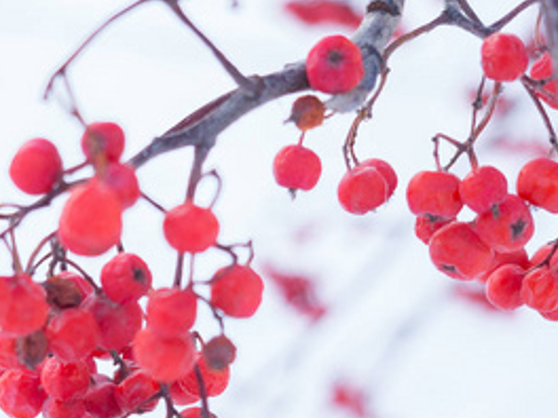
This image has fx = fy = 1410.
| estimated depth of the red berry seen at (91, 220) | 0.199 metres |
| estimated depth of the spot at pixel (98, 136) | 0.199 metres |
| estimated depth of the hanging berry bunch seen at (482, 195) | 0.247 metres |
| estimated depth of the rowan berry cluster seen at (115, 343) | 0.230 metres |
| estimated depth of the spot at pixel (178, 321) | 0.212 metres |
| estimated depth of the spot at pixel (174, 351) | 0.214 metres |
